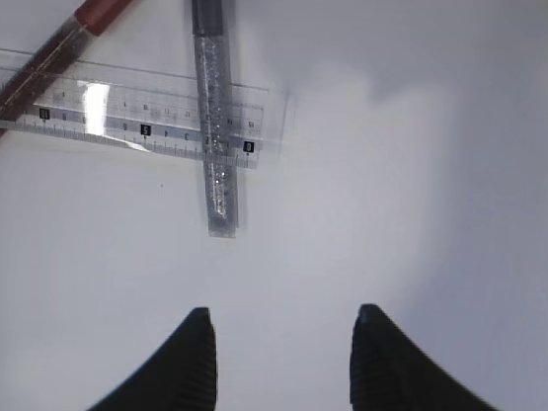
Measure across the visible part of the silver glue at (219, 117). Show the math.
Real span ≈ 1.4 cm
Edge pixels: (199, 119), (230, 117)
Span in pixels = sqrt((230 - 199)^2 + (119 - 117)^2) = 31 px
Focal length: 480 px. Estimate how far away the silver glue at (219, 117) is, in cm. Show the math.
Distance = focal length * real span / span in pixels = 480 * 1.4 / 31 = 21.7 cm
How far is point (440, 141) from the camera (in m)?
0.23
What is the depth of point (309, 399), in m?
0.29
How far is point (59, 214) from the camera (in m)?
0.27
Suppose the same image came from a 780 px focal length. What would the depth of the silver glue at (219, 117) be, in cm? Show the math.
Distance = focal length * real span / span in pixels = 780 * 1.4 / 31 = 35.2 cm
